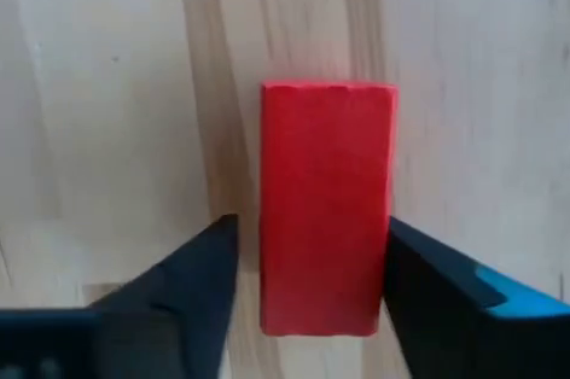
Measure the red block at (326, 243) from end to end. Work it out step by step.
Physical size ≈ 6.0 cm
Edges: (325, 334), (329, 82)
Apparent size = √((329 - 325)² + (334 - 82)²) = 252 px
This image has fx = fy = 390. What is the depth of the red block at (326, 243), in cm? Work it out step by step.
Distance = focal length × physical size / apparent size = 390 × 6.0 / 252 = 9.3 cm
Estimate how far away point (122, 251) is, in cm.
12.3
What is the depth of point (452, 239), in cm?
12.4
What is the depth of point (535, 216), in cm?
12.3
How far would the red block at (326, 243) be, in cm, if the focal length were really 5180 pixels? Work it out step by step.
Distance = focal length × physical size / apparent size = 5180 × 6.0 / 252 = 123.3 cm
